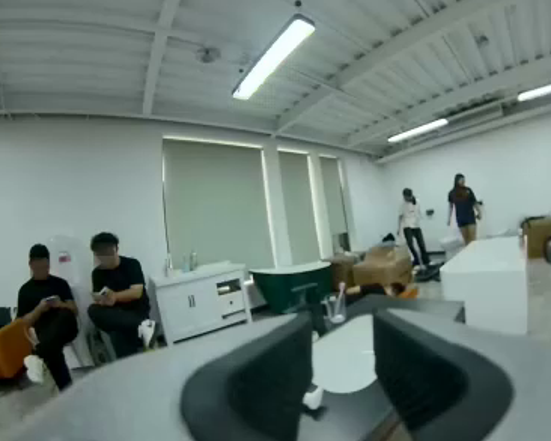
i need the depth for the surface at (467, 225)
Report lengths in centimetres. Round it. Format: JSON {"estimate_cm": 305}
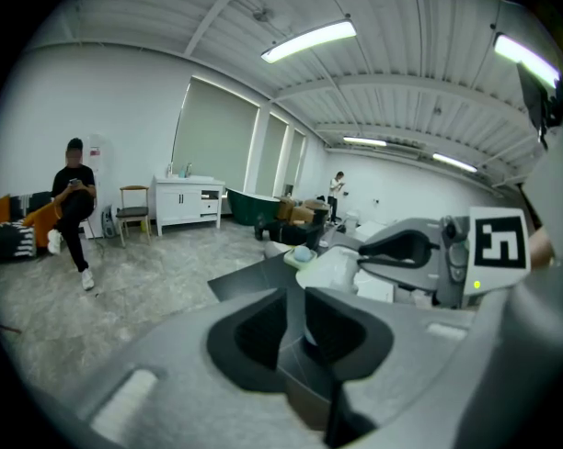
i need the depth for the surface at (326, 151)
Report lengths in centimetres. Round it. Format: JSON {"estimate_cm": 457}
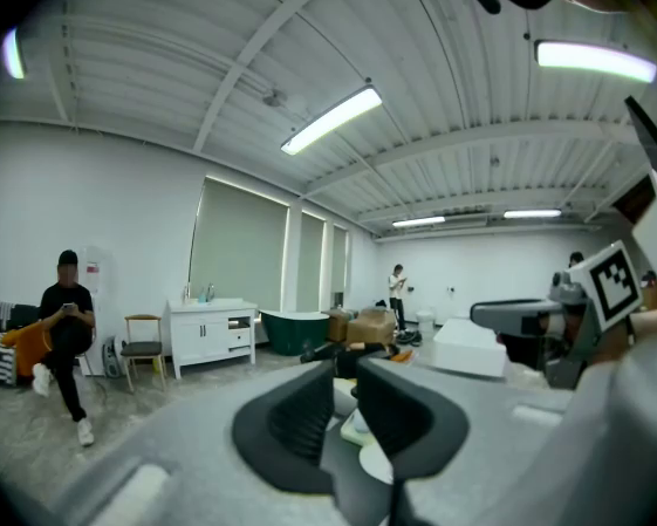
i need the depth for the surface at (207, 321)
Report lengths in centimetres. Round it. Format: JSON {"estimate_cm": 167}
